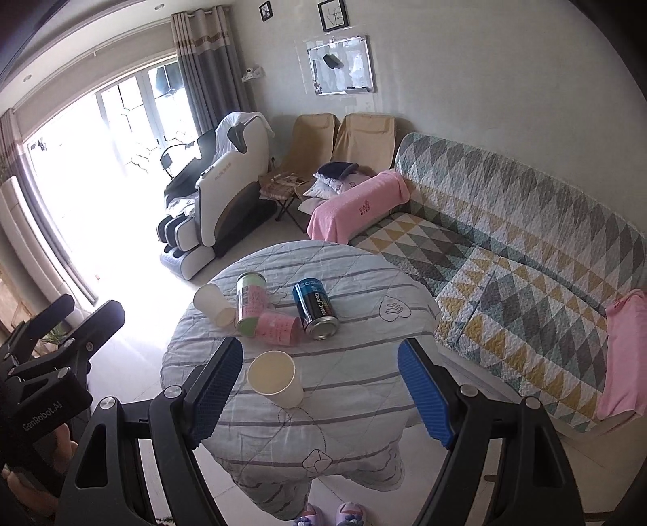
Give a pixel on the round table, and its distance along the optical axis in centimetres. (364, 364), 39.9cm
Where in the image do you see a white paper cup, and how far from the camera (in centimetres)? (276, 377), 35.0cm
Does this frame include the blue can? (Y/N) Y
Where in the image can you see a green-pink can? (250, 304)
